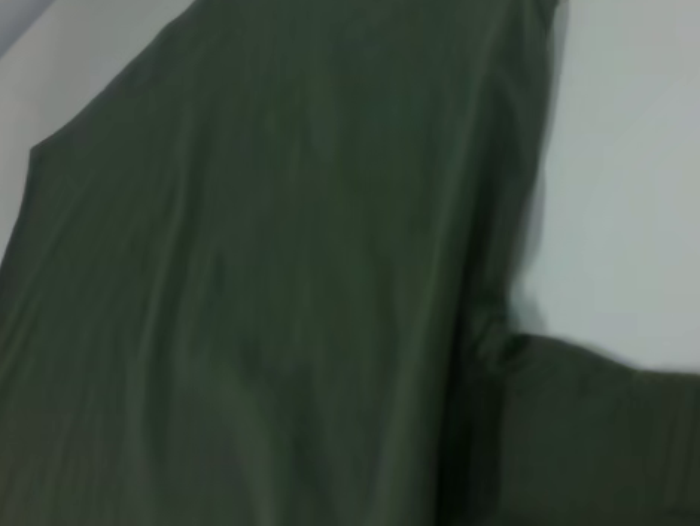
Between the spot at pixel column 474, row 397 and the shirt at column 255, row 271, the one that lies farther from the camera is the shirt at column 255, row 271.
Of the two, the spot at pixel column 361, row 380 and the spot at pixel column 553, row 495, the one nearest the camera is the spot at pixel column 553, row 495.
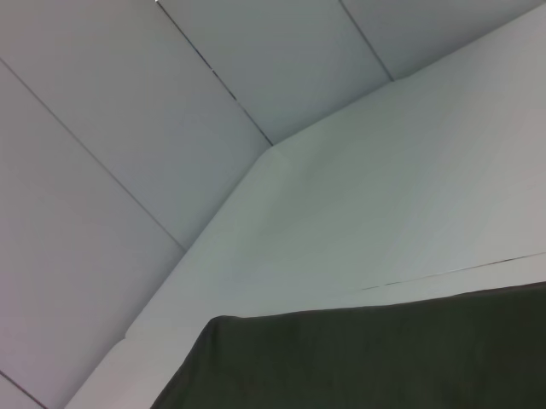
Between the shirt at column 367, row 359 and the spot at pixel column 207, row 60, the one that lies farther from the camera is the spot at pixel column 207, row 60.
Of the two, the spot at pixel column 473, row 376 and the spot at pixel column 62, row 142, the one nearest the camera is the spot at pixel column 473, row 376.
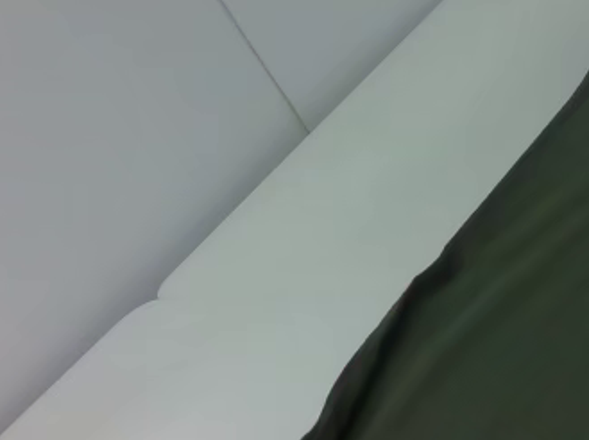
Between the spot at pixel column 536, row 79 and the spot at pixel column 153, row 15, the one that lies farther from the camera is the spot at pixel column 153, row 15.
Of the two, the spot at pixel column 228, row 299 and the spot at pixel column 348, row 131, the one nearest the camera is the spot at pixel column 228, row 299.
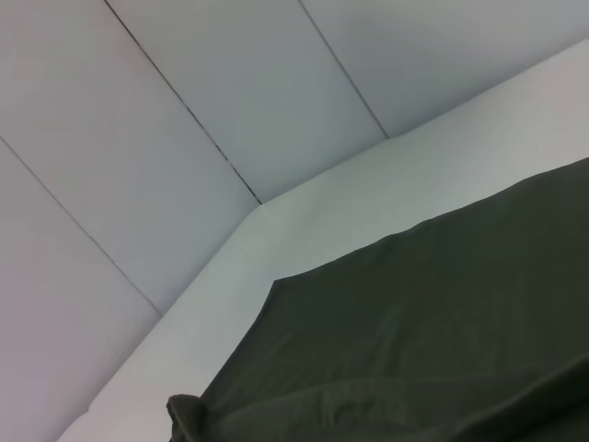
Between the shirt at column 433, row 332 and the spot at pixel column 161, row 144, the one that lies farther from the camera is the spot at pixel column 161, row 144.
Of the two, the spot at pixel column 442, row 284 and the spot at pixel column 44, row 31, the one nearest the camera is the spot at pixel column 442, row 284.
